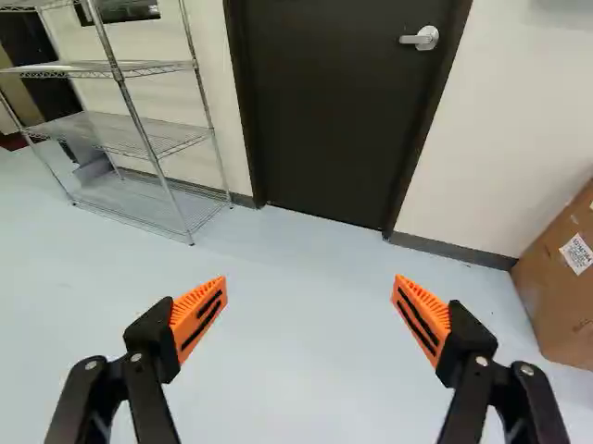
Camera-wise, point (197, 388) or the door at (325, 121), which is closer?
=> Closer: point (197, 388)
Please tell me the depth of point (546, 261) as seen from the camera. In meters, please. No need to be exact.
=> Around 0.96 m.
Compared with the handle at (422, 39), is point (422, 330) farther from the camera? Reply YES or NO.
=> NO.
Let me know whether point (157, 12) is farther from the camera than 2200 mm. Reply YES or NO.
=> NO.
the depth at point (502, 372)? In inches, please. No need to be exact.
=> That's 4 in.
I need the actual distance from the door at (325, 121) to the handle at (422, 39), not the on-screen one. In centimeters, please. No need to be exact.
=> Around 51 cm, point to point.
